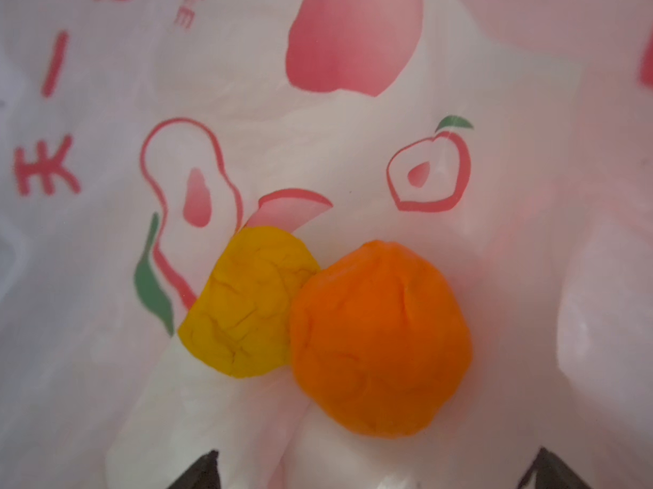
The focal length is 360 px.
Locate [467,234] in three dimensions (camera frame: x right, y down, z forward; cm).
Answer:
(7.2, -0.4, 17.4)

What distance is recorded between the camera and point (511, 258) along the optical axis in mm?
158

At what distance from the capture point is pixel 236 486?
199mm

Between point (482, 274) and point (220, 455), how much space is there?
176 mm

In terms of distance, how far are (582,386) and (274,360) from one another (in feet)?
0.452

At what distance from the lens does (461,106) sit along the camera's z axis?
20.2cm

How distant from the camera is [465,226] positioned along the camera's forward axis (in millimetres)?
177

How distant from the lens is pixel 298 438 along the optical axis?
0.188 metres

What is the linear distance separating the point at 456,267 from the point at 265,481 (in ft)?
0.477

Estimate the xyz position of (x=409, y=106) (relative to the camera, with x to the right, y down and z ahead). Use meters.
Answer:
(0.053, -0.080, 0.224)

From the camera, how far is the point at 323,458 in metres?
0.177

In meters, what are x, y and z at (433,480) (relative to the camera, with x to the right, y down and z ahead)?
(0.046, 0.095, 0.144)

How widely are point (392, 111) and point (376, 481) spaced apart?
19.6 centimetres

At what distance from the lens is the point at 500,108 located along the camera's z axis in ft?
0.618

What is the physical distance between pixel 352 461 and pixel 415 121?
0.180 metres

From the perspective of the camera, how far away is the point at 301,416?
0.191 meters

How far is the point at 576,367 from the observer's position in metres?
0.129

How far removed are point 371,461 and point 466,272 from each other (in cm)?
9.5
